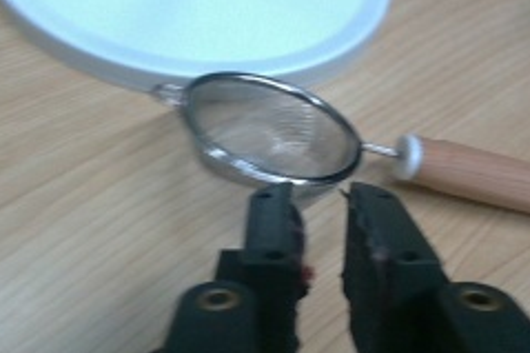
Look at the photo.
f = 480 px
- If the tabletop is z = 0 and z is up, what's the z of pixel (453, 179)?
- 2.0 cm
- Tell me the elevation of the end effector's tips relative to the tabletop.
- 6.6 cm
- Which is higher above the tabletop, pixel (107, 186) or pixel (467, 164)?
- Pixel (467, 164)
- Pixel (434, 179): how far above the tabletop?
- 1.9 cm
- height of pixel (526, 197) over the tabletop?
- 1.7 cm
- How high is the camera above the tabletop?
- 15.8 cm
